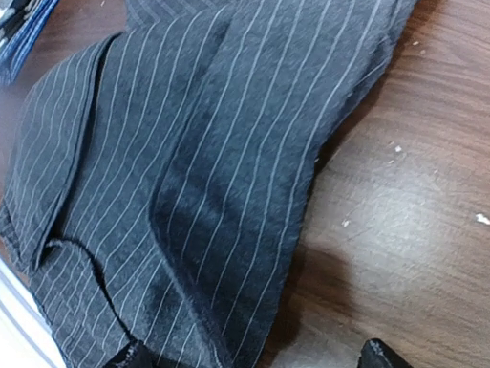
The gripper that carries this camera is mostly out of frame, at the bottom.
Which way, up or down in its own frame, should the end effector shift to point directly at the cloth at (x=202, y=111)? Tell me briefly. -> The gripper should go up.
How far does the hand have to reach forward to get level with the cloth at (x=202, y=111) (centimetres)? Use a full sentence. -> The fingertips would draw even with the cloth at (x=202, y=111) after a forward move of 10.1 centimetres.
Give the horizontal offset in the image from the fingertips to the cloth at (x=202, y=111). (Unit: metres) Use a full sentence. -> Compared with the fingertips, the cloth at (x=202, y=111) sits off to the side by 0.027 metres left.
